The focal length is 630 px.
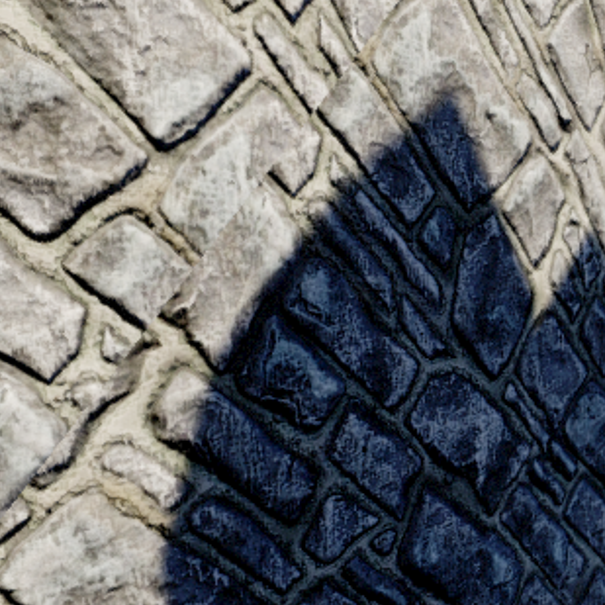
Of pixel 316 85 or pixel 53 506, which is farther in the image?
pixel 316 85

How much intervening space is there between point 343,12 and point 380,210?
3.14 ft

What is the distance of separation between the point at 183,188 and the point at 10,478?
1.31 meters

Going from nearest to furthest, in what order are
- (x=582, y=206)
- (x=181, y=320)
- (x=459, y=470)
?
(x=181, y=320) → (x=459, y=470) → (x=582, y=206)

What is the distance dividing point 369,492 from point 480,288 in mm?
1413

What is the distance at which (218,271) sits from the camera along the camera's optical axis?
2776mm

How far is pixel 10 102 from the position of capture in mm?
2218

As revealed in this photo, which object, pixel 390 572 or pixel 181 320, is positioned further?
pixel 390 572

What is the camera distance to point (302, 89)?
9.66 feet

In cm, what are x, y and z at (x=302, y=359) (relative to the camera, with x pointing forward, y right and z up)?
(308, 0, -29)

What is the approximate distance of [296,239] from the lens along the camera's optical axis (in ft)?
9.90

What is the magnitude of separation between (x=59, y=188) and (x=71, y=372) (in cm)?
69

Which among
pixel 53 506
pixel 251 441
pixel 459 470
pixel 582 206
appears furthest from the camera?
pixel 582 206

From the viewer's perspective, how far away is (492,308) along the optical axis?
393cm

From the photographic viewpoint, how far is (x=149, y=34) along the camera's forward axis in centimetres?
250

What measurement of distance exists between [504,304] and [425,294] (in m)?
0.73

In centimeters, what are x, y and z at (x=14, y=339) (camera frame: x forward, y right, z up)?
(226, -105, -14)

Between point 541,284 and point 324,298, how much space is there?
1.85 metres

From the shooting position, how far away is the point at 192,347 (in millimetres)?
2722

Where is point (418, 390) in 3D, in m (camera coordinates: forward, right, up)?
(3.58, 0.66, -0.51)

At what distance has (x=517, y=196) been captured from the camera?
4.01m

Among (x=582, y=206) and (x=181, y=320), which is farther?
(x=582, y=206)

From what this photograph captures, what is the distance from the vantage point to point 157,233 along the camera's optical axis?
256cm
